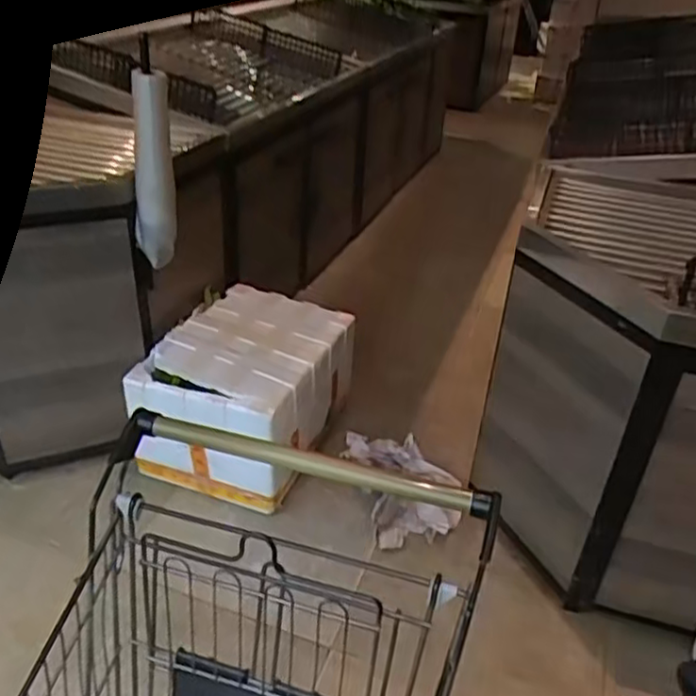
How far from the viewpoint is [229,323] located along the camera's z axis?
2234 millimetres

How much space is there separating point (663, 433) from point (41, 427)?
1742 mm

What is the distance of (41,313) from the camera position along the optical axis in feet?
6.32

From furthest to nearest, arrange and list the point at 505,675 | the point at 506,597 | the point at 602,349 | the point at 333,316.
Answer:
1. the point at 333,316
2. the point at 506,597
3. the point at 505,675
4. the point at 602,349

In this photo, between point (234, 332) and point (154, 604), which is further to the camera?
point (234, 332)

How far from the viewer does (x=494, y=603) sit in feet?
5.75

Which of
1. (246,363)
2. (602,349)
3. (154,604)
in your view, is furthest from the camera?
(246,363)

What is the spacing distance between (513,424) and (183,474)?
0.98 m

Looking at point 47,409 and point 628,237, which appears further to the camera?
point 47,409

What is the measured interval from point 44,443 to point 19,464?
0.379 ft

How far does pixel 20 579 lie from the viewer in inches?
69.39

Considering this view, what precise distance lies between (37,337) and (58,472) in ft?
1.64

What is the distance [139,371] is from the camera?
6.555 feet

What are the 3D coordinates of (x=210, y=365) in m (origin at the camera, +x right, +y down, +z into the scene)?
(-0.408, 0.052, 2.008)

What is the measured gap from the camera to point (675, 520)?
151.2cm

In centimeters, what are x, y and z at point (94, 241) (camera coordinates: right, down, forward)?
(-70.8, -29.7, 189.0)

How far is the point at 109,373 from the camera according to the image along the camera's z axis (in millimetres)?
2066

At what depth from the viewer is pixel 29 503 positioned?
7.120ft

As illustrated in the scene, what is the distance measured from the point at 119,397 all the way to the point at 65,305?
0.34 metres

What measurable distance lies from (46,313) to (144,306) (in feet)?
0.89

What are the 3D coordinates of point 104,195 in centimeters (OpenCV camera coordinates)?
(-66.6, -41.6, 184.7)

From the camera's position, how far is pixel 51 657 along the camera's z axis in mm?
731

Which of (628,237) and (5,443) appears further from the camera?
(5,443)
